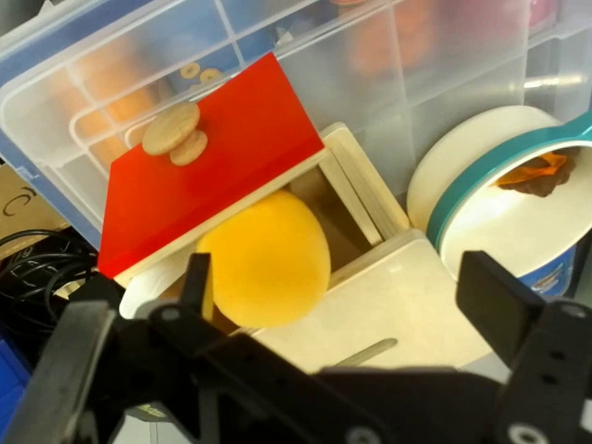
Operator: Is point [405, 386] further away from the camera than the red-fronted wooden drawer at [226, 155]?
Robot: No.
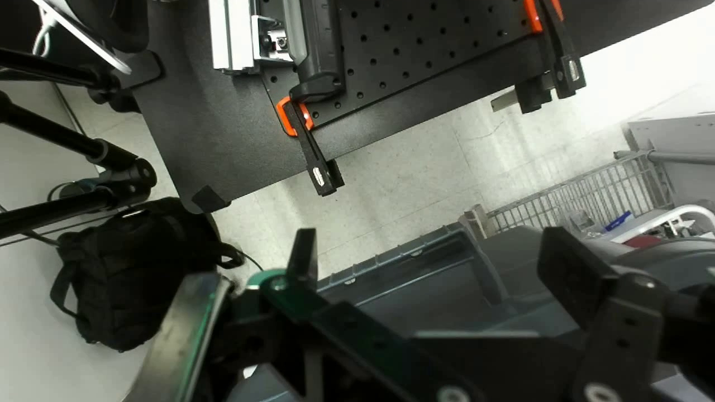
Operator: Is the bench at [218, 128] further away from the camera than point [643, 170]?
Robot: No.
